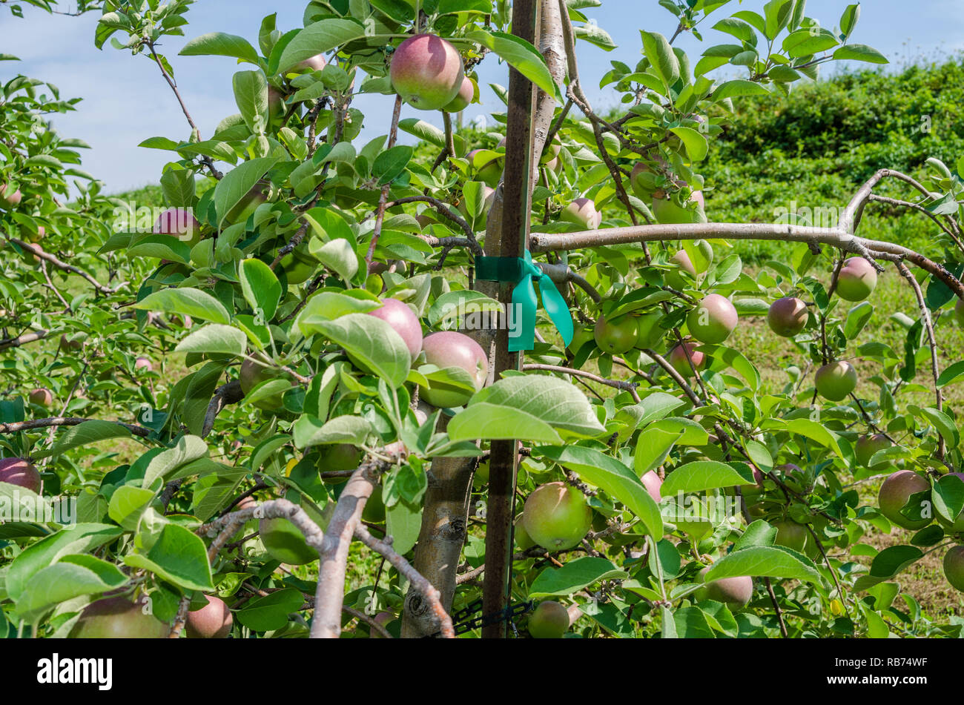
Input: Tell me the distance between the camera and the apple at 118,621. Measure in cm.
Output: 65.3 centimetres
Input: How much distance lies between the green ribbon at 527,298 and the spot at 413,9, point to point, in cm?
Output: 26.8 centimetres
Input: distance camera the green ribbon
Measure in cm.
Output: 86.9 centimetres
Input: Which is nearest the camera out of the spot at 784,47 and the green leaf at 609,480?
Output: the green leaf at 609,480
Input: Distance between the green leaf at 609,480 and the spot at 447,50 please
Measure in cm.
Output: 38.1 centimetres
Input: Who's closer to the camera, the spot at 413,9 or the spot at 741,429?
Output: the spot at 413,9
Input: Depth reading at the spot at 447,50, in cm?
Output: 80.8 centimetres
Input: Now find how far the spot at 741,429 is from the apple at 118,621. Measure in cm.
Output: 73.3 centimetres
